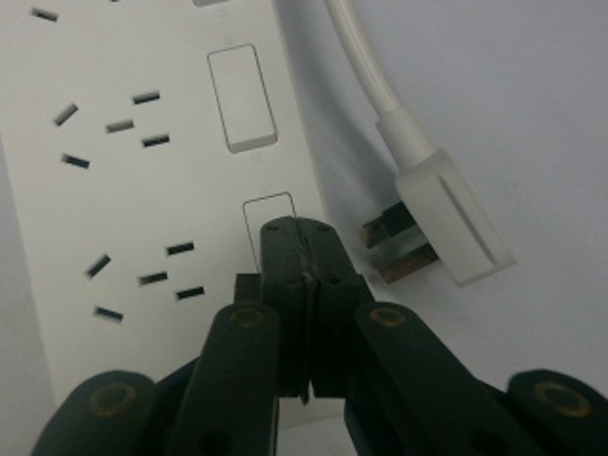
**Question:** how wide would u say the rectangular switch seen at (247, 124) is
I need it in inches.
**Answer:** 0.5 inches

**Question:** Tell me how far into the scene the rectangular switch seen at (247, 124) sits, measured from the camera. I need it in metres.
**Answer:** 0.116 metres

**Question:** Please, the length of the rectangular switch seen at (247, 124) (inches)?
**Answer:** 1.1 inches

